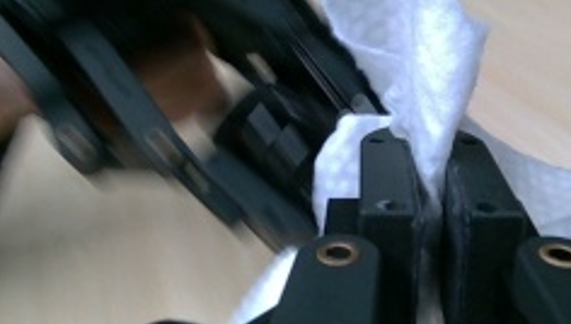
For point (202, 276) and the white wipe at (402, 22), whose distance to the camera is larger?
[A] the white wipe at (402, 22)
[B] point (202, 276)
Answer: [B] point (202, 276)
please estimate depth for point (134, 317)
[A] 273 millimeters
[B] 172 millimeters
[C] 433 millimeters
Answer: [A] 273 millimeters
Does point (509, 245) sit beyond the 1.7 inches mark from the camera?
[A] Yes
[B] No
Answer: [A] Yes
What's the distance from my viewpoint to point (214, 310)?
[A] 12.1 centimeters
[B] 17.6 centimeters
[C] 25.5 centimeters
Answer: [C] 25.5 centimeters
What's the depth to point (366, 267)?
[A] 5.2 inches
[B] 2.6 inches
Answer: [B] 2.6 inches
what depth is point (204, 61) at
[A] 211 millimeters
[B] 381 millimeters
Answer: [A] 211 millimeters
